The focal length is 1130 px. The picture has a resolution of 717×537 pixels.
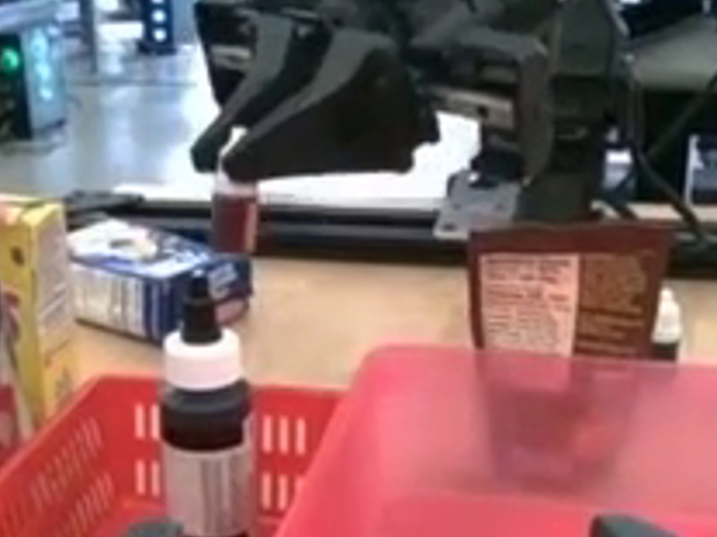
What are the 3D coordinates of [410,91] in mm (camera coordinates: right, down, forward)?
(19, -68, 447)

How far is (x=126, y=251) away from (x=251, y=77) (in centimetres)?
25.5

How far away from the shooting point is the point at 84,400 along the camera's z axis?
0.45 m

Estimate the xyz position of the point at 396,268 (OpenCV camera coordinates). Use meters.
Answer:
(0.024, 0.001, 0.779)

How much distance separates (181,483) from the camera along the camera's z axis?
1.336 feet

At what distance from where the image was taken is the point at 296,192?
895mm

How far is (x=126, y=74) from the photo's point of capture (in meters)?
4.88

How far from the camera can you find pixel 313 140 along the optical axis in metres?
0.44

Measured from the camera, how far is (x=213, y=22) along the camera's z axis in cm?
51.9

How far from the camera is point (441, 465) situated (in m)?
0.48

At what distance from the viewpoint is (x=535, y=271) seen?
49.9 centimetres

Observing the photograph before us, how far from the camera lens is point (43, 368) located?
0.48m

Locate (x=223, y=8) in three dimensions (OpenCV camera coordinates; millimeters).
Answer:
(-62, -115, 509)
